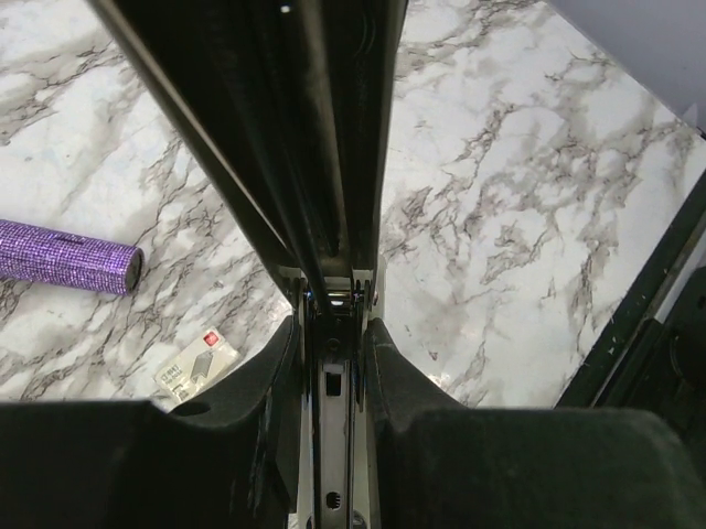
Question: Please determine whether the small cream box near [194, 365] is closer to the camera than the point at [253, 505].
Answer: No

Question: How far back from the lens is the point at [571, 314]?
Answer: 39.5 cm

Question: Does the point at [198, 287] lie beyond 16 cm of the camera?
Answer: Yes

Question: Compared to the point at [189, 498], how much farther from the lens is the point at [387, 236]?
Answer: 34.0 cm

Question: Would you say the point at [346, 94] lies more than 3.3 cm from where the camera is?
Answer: Yes

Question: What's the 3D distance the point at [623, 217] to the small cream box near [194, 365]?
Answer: 42.8 cm

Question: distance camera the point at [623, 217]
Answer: 43.8 cm

